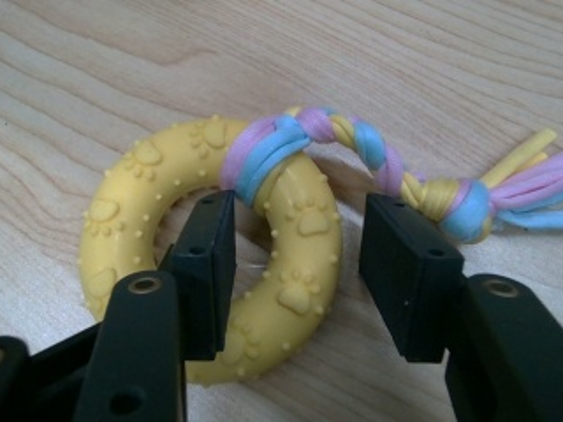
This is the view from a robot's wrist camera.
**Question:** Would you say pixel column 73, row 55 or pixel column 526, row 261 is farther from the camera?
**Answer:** pixel column 73, row 55

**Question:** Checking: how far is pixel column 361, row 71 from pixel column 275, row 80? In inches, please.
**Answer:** 1.1

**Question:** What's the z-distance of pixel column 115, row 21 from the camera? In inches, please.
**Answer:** 5.3

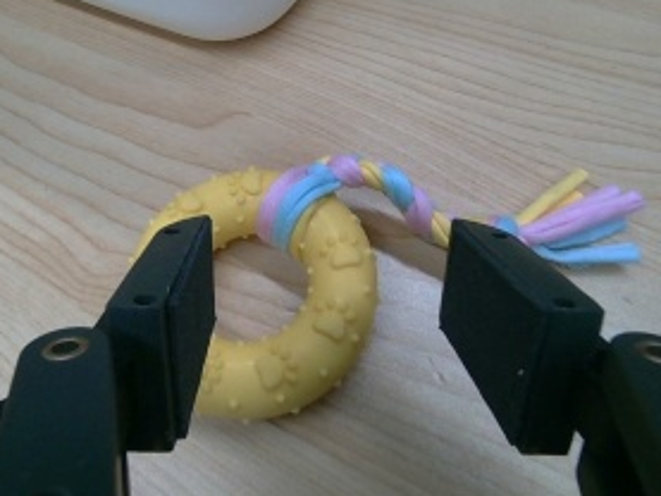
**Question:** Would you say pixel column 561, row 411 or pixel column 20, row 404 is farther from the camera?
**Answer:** pixel column 561, row 411

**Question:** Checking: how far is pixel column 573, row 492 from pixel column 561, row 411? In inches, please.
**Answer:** 2.5

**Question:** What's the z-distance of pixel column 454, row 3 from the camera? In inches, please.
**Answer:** 7.9

